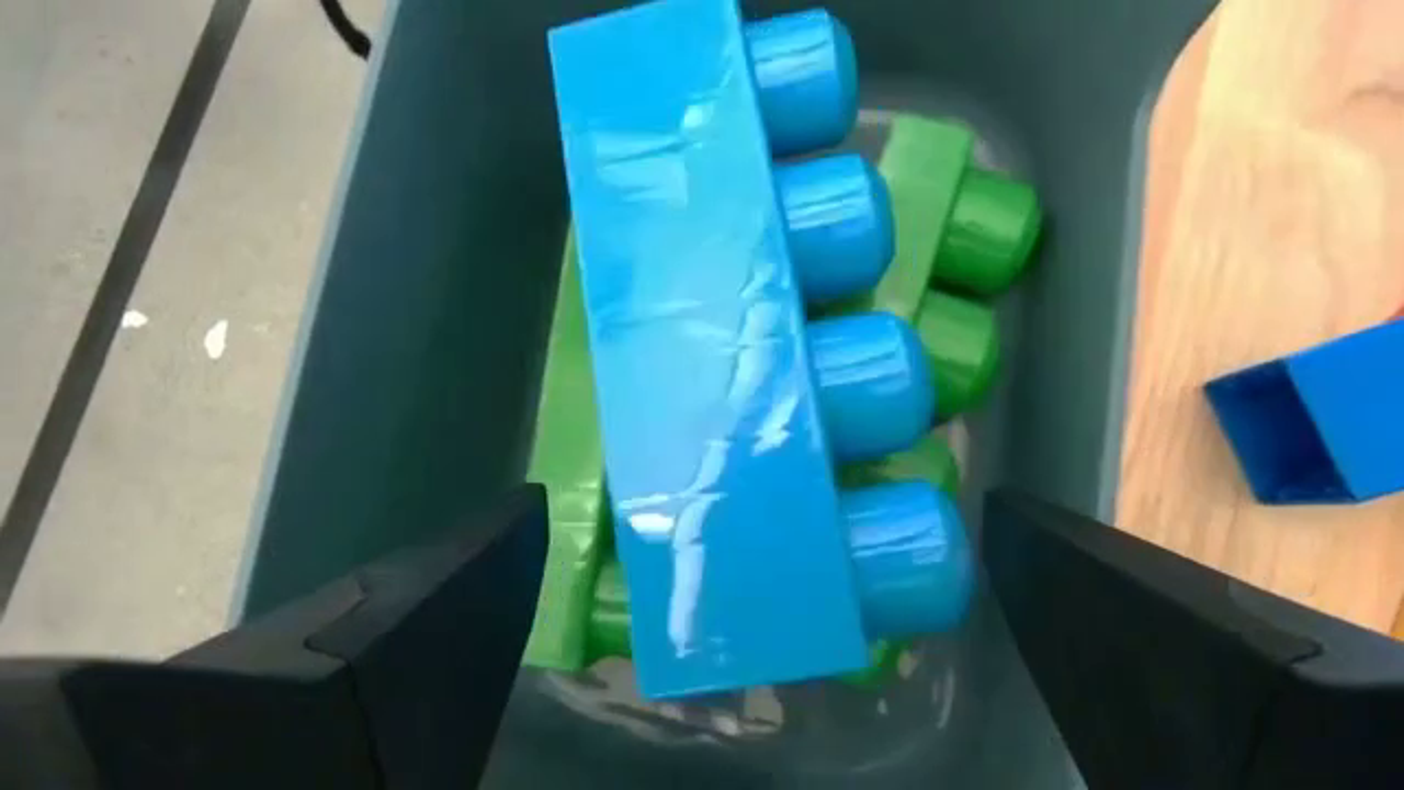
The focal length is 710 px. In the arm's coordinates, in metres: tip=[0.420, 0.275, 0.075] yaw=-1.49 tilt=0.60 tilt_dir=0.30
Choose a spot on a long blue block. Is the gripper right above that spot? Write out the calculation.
Long blue block: at (773, 549)
Where the gripper would land: (773, 526)
Gap right in the picture ~ 0.000 m
Gap up in the picture ~ -0.004 m
Picture right, in the arm's axes = (cos(yaw), sin(yaw)) = (cos(-1.49), sin(-1.49)) = (0.081, -0.997)
Picture up, in the arm's axes = (-sin(yaw), cos(yaw)) = (0.997, 0.081)
Move = gap right * picture right + gap up * picture up = 0.000 * (0.081, -0.997) + (-0.004) * (0.997, 0.081) = (-0.004, 0.000) m
Target = tip + move = (0.420, 0.275) + (-0.004, 0.000) = (0.416, 0.275) m
Length of the move = sqrt((-0.004)**2 + 0.000**2) = 0.004 m
Lined up (within 0.02 m)? 0.004 < 0.02, so yes
